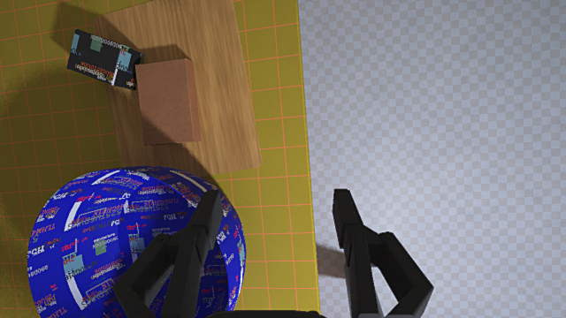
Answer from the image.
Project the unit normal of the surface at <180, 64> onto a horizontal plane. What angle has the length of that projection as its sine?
~1 deg

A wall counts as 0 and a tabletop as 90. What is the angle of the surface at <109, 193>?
~14 deg

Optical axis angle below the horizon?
~80 deg

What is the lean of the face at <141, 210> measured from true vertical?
~90 deg

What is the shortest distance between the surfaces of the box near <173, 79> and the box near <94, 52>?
~0.005 metres

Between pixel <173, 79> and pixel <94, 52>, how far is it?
~0.105 metres

